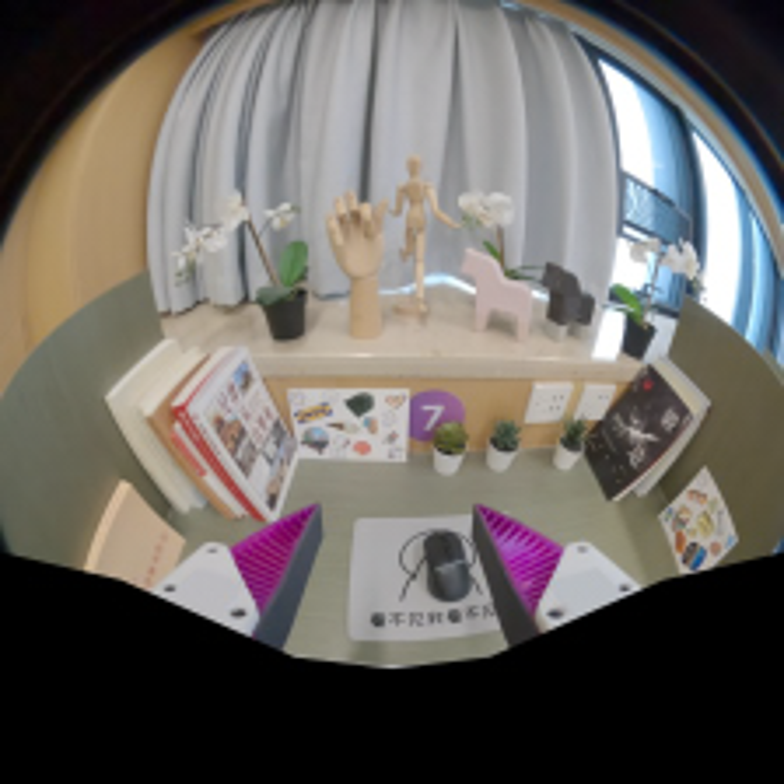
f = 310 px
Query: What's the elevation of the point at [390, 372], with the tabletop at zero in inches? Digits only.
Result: 7.0
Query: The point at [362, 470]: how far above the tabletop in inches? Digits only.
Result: 0.0
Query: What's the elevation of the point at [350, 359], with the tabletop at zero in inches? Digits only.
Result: 7.9
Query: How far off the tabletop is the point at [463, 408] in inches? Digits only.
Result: 4.1
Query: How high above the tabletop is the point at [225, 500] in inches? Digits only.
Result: 2.0
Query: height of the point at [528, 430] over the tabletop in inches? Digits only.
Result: 2.0
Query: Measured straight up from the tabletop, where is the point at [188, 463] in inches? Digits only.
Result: 5.3
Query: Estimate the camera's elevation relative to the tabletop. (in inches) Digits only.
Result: 16.8
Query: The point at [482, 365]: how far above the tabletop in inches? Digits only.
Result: 7.5
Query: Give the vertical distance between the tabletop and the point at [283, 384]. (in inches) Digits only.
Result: 6.0
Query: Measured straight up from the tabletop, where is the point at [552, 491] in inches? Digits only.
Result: 0.0
